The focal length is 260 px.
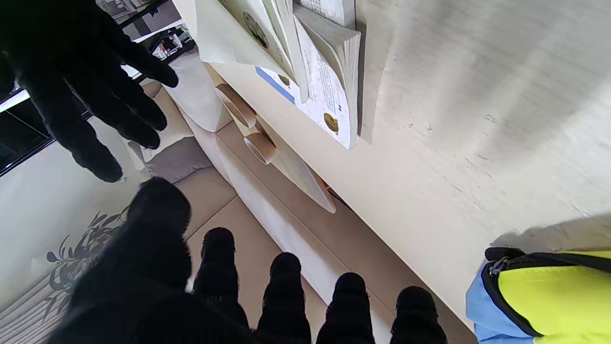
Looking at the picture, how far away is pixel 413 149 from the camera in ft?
0.79

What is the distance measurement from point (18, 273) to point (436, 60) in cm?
100.0

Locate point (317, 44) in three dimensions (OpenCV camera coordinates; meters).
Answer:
(0.020, -0.107, 0.208)

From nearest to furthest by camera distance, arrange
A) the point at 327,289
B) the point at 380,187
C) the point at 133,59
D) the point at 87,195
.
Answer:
the point at 133,59 → the point at 380,187 → the point at 327,289 → the point at 87,195

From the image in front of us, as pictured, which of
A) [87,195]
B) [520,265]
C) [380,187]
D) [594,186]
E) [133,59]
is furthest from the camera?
[87,195]

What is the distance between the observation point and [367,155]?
0.33 metres

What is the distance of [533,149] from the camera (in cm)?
14.6

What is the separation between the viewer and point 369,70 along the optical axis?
8.62 inches

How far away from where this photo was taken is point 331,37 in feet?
0.64

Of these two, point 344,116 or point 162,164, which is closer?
point 344,116

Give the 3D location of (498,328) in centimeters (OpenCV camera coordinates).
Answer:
(16.7, 12.2, 20.8)

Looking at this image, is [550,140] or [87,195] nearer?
[550,140]

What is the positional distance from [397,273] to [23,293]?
0.90 meters

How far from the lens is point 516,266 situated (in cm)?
17.5

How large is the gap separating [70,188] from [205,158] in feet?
1.34

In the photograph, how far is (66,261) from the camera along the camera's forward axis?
2.189 ft

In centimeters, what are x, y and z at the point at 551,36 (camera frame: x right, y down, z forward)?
(11.1, -6.0, 10.9)

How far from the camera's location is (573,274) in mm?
137

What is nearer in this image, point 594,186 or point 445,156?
point 594,186

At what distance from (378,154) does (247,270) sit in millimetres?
451

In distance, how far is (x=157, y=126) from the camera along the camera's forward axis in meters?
0.24

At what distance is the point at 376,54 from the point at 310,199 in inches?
18.59

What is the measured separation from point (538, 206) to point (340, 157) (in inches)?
10.53
